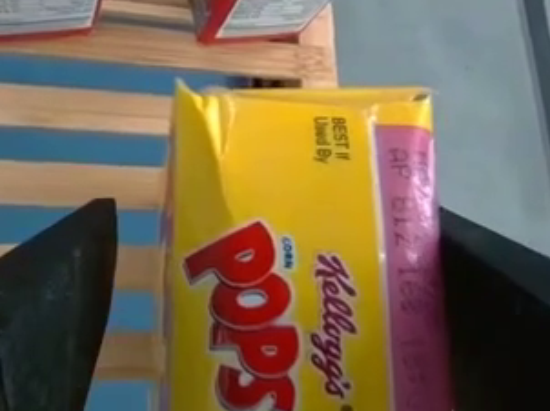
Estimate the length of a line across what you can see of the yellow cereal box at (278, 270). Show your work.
Actual size ≈ 4.0 cm
Edge pixels: (164, 270), (437, 270)
Size in pixels = 437 - 164 = 273 px
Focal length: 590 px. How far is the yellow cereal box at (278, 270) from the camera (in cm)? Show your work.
Depth = focal length * actual size / size in pixels = 590 * 4.0 / 273 = 8.6 cm
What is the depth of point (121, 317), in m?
0.195
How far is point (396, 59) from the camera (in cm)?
152.6
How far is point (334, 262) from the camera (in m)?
0.084
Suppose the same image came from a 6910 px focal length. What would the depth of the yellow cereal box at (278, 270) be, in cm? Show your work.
Depth = focal length * actual size / size in pixels = 6910 * 4.0 / 273 = 101.2 cm
